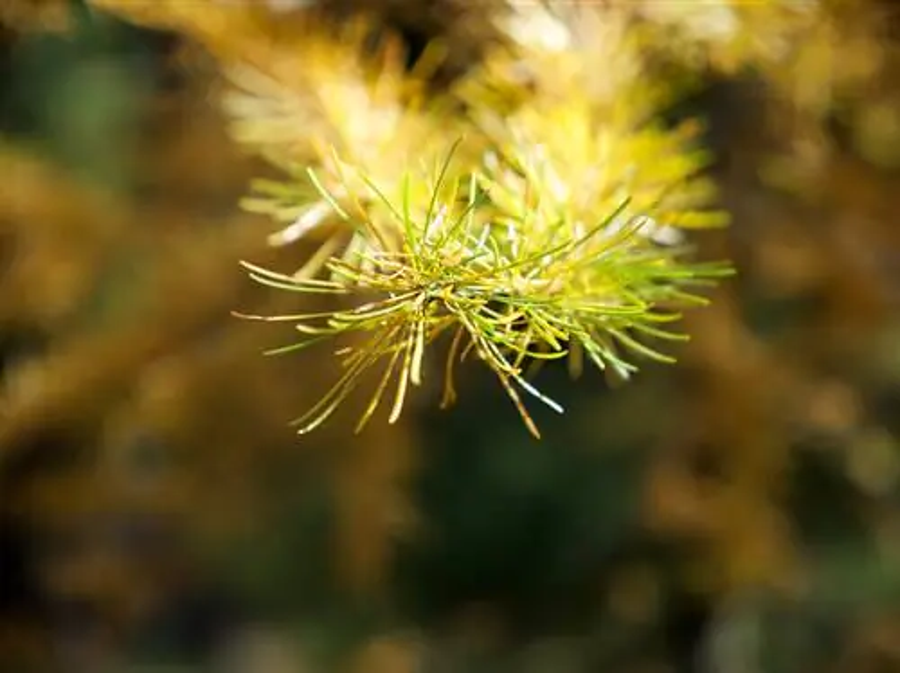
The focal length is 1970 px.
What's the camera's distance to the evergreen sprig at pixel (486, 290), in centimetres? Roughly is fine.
~26 centimetres
